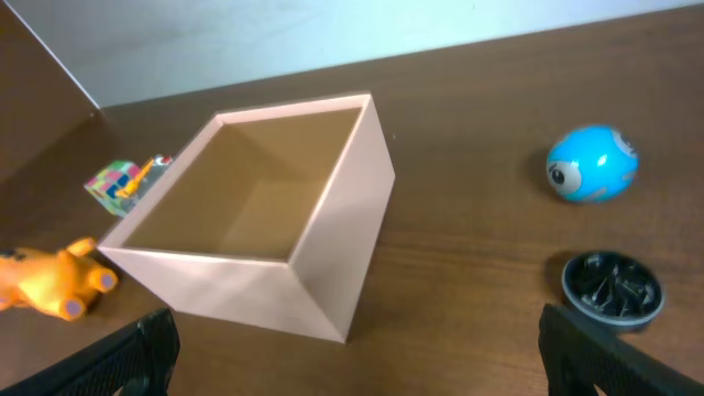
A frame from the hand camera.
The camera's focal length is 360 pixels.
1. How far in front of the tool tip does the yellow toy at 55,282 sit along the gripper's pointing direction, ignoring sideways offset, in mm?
214 millimetres
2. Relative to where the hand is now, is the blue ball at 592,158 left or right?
right
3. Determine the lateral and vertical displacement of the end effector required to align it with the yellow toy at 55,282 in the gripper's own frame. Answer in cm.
left by 29.7 centimetres, down by 15.5 centimetres
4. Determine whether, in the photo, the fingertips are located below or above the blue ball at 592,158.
below
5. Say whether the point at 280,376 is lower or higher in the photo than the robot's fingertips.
lower
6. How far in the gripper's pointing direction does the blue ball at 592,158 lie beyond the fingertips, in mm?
179 millimetres
